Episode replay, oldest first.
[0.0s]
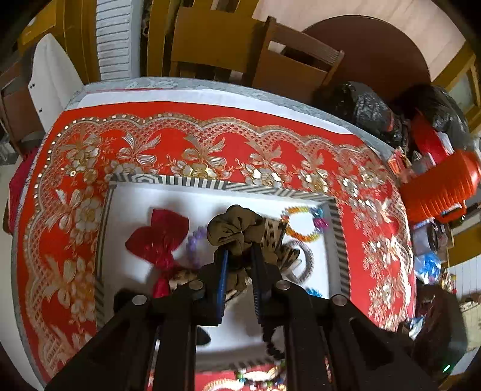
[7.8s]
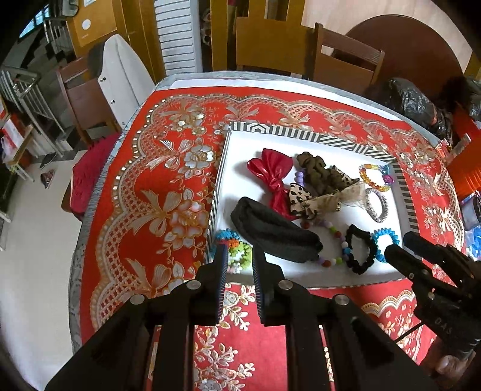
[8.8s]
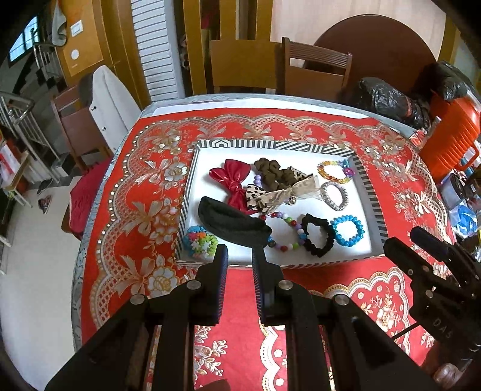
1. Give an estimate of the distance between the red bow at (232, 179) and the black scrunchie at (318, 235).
166 mm
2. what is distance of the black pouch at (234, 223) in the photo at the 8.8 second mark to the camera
244 mm
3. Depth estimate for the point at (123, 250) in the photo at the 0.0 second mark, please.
189 mm
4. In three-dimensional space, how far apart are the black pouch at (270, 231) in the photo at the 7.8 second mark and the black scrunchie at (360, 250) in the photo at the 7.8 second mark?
150 mm
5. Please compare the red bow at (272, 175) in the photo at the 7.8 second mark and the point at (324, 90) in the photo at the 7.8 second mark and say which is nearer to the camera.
The red bow at (272, 175) in the photo at the 7.8 second mark
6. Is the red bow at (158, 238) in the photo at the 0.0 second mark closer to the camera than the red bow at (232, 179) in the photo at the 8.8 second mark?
Yes
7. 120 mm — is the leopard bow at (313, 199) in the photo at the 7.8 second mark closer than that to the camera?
No
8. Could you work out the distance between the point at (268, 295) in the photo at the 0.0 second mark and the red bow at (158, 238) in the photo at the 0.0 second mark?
154 mm
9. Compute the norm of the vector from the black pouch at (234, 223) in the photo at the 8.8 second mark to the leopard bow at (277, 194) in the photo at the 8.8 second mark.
82 mm
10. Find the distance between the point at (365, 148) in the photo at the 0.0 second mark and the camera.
417 mm
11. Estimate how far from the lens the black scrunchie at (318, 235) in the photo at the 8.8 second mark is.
273 mm
